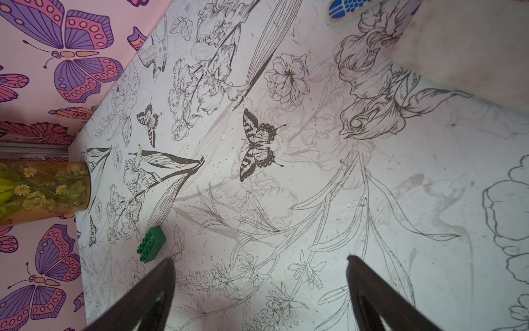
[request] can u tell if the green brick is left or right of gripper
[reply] Left
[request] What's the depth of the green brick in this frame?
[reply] Approximately 33.4 cm
